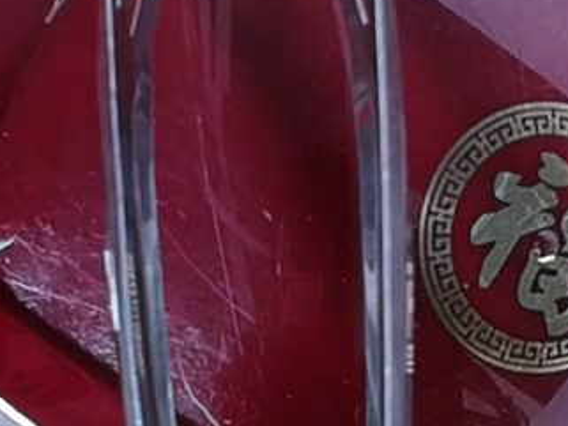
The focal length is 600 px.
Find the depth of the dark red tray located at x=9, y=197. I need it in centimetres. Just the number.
12.2

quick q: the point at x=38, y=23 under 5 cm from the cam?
No.

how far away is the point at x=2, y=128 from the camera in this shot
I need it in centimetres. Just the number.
12.2

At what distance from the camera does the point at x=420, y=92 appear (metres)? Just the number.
0.115

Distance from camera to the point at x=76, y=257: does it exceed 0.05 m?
Yes.

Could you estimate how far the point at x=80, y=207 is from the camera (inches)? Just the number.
4.8

